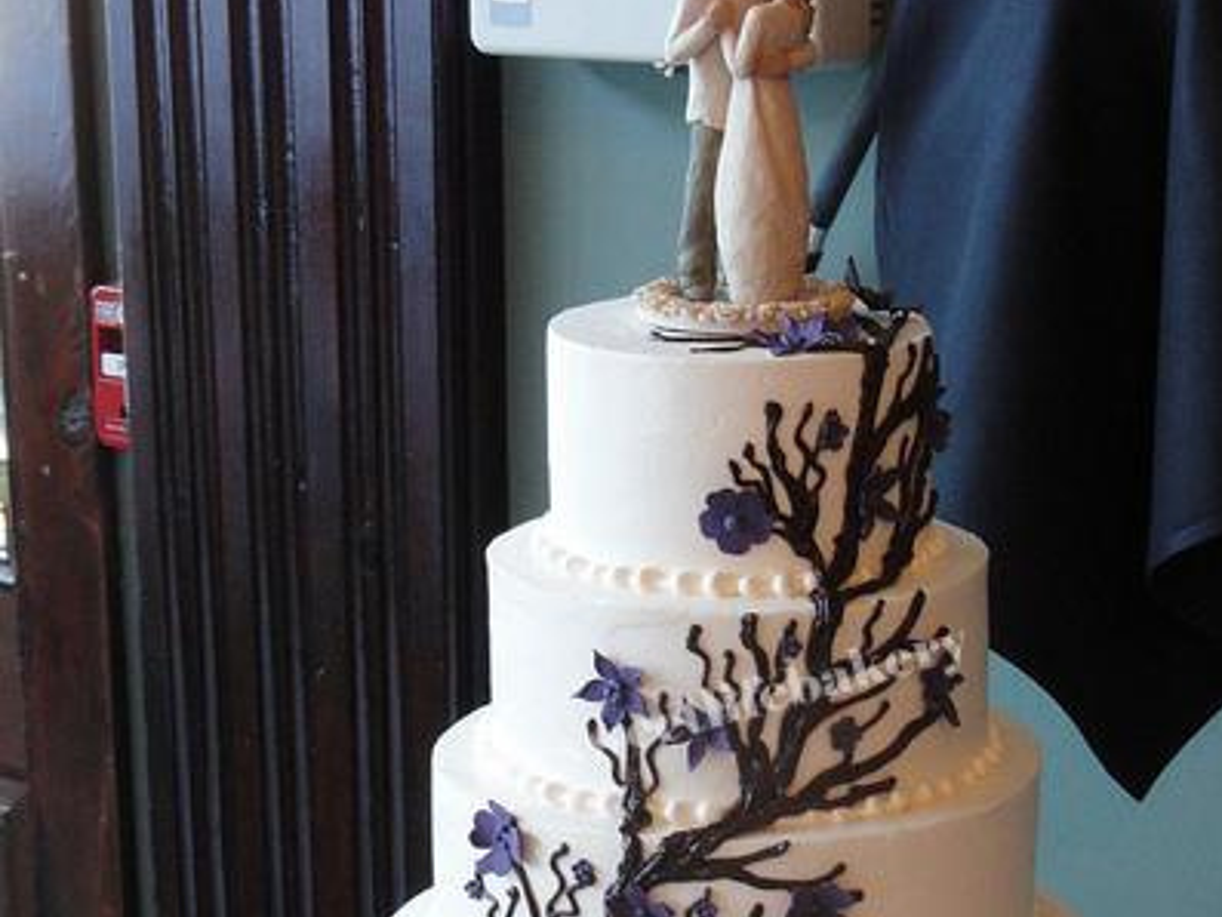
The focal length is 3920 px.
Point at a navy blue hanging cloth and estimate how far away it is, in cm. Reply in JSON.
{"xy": [1112, 247], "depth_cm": 239.8}
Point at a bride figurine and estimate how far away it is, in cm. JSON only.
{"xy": [767, 140], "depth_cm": 202.0}
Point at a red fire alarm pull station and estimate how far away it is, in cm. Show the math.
Position in the image: (109, 367)
Edges: (106, 287), (112, 447)
Apparent span = √((112 - 106)² + (447 - 287)²) = 160 px
Actual span ≈ 12.6 cm
Distance = focal length · actual span / apparent span = 3920 · 12.6 / 160 = 308.7 cm
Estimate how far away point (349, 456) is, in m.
2.925
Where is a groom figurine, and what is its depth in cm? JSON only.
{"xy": [712, 84], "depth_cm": 204.3}
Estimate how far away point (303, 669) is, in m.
3.025
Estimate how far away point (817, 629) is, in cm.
200.0
